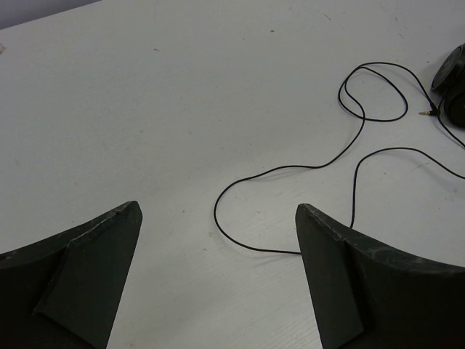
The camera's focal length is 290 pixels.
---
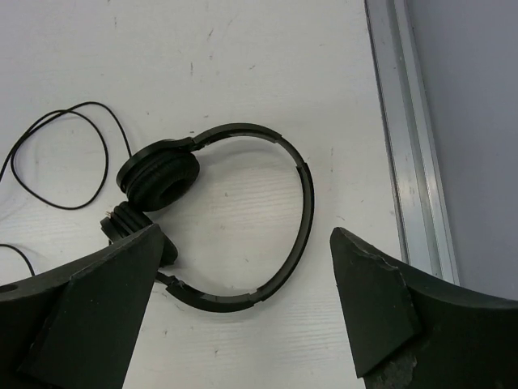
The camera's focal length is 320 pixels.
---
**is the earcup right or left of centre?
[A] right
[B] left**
[B]

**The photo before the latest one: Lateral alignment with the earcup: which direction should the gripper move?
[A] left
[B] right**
[B]

